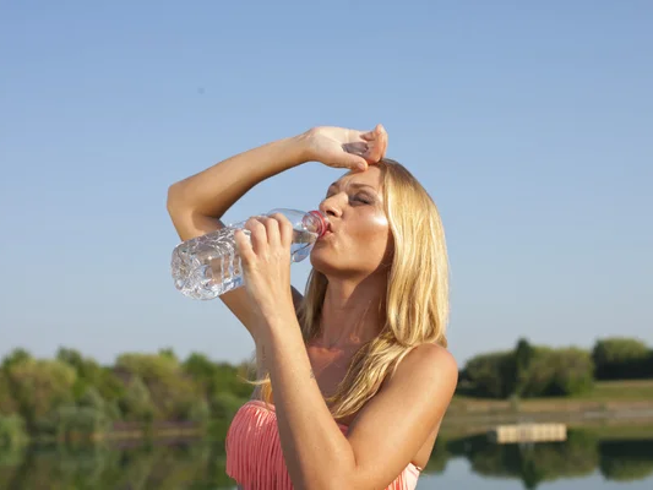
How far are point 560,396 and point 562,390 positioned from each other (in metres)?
0.97

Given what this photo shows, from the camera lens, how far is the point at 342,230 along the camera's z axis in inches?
119

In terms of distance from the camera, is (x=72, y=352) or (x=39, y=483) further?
(x=72, y=352)

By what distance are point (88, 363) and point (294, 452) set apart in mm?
48966

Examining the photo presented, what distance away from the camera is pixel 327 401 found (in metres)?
3.00

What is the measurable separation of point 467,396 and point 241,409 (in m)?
45.3

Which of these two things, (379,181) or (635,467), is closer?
(379,181)

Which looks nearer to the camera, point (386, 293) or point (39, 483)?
point (386, 293)

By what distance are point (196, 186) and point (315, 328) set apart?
0.66 meters

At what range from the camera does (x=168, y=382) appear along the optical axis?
48.7m

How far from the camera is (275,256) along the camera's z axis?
257 cm

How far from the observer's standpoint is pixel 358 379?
9.55 ft

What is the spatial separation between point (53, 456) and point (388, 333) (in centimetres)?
4451

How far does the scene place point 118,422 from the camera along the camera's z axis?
159 feet

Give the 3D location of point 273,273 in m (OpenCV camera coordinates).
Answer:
(-0.13, 0.07, 2.57)

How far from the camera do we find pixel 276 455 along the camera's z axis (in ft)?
9.72

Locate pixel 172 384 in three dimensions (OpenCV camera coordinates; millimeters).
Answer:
(-7349, 6620, 48670)

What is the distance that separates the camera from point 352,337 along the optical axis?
3.20m

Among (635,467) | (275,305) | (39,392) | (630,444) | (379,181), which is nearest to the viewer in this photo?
(275,305)

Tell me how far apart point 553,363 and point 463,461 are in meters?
17.5

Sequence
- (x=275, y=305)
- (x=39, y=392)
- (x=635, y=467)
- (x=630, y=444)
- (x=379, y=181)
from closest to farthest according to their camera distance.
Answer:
1. (x=275, y=305)
2. (x=379, y=181)
3. (x=635, y=467)
4. (x=630, y=444)
5. (x=39, y=392)

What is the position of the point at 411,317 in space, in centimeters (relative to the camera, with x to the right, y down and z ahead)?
(24, 21, 296)

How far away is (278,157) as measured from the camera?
349 centimetres
